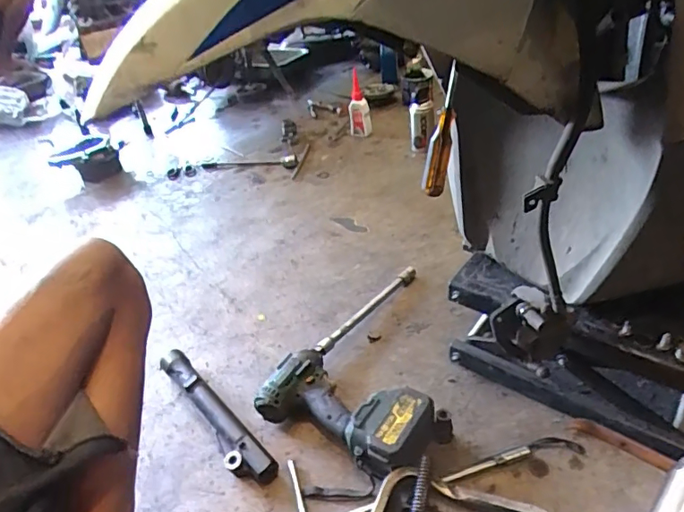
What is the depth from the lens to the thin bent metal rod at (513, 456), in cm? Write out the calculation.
Edges: (442, 477), (583, 446)
Real size parallel to the image plane ≈ 19.2 cm
Apparent size = √((583 − 442)² + (477 − 446)²) = 144 px
Focal length ≈ 520 px
Depth = focal length × real size / apparent size = 520 × 19.2 / 144 = 69.3 cm
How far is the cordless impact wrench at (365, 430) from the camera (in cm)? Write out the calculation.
Edges: (275, 371), (426, 449)
Real size parallel to the image plane ≈ 24.7 cm
Apparent size = √((426 − 275)² + (449 − 371)²) = 170 px
Depth = focal length × real size / apparent size = 520 × 24.7 / 170 = 75.6 cm
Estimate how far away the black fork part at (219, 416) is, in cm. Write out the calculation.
Edges: (160, 359), (267, 483)
Real size parallel to the image plane ≈ 25.2 cm
Apparent size = √((267 − 160)² + (483 − 359)²) = 164 px
Depth = focal length × real size / apparent size = 520 × 25.2 / 164 = 79.9 cm
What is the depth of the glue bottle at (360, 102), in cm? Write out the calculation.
Edges: (354, 67), (360, 137)
Real size parallel to the image plane ≈ 19.1 cm
Apparent size = √((360 − 354)² + (137 − 67)²) = 70 px
Depth = focal length × real size / apparent size = 520 × 19.1 / 70 = 141.9 cm
